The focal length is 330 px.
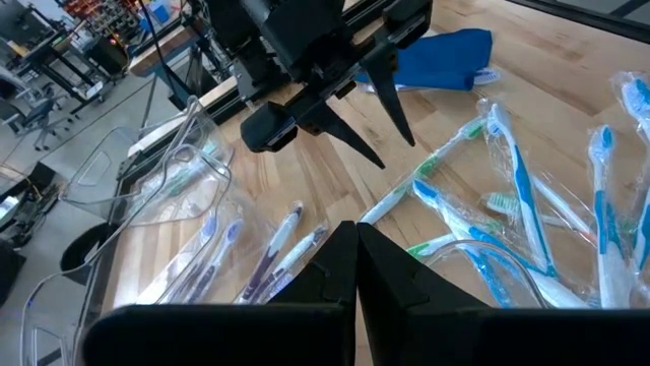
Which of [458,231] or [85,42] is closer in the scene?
[458,231]

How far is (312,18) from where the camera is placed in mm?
217

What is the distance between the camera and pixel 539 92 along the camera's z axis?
0.350m

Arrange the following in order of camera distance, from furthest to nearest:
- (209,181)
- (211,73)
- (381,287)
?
1. (211,73)
2. (209,181)
3. (381,287)

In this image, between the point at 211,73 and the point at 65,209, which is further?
the point at 65,209

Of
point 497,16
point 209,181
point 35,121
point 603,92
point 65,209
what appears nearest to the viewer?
point 603,92

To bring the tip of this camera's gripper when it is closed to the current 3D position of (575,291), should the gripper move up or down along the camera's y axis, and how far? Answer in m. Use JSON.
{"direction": "down", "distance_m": 0.053}

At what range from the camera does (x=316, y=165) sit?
1.478 ft

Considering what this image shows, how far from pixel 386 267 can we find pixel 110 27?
20.297 ft

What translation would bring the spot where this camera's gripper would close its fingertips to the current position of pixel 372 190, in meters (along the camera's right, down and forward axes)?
(0.041, -0.014, 0.264)

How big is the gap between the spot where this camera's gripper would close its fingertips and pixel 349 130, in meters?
0.189

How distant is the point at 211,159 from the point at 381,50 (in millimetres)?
416

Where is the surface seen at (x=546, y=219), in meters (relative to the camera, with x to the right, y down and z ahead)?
(0.179, 0.027, 0.265)

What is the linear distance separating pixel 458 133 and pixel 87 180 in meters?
0.607

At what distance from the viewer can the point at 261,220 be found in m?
0.430

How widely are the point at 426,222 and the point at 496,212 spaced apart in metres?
0.062

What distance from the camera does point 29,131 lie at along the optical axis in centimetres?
475.2

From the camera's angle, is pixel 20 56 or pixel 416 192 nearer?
pixel 416 192

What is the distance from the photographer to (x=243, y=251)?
410 millimetres

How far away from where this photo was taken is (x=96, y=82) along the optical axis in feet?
16.600

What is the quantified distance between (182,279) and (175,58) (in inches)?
61.38

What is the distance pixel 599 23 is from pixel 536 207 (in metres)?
0.258

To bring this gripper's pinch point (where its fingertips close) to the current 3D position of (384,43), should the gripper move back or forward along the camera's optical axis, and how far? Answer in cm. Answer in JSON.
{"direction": "forward", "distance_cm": 14.4}

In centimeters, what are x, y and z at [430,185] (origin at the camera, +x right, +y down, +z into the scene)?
(9.9, 0.0, 31.7)

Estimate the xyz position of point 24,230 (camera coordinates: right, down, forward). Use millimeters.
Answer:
(-3069, 452, 3296)

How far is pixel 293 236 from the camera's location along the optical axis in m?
0.385

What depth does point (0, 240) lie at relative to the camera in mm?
2979
